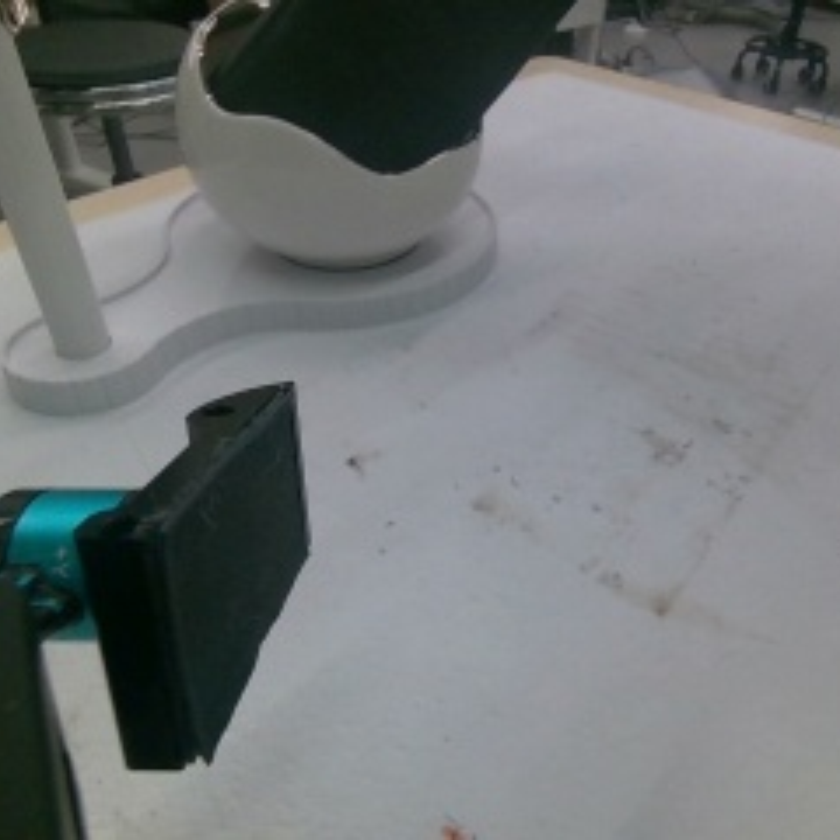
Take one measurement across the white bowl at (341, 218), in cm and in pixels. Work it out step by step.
Physical span ≈ 11.8 cm
Opposite edges: (180, 78), (428, 229)
Apparent span = sqrt((428 - 180)^2 + (229 - 78)^2) = 290 px
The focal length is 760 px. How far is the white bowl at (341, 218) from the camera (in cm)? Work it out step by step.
Distance from the camera = focal length * physical span / apparent span = 760 * 11.8 / 290 = 30.9 cm
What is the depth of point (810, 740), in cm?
20.5
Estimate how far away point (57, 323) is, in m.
0.288
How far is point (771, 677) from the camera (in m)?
0.220
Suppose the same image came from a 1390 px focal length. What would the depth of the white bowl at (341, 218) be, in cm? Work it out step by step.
Distance from the camera = focal length * physical span / apparent span = 1390 * 11.8 / 290 = 56.6 cm
